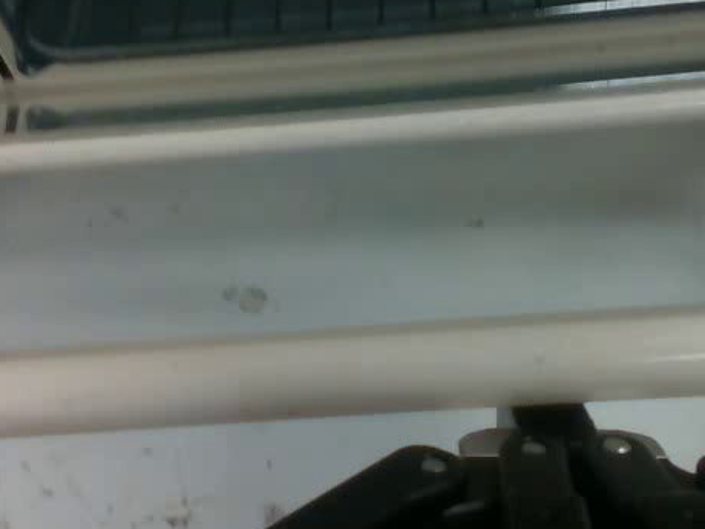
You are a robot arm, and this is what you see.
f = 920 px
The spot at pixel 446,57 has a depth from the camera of 424 mm.
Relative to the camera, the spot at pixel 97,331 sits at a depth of 393 mm.
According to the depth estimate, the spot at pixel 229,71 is 430 mm from the camera.
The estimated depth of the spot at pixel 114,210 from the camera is 426 mm.
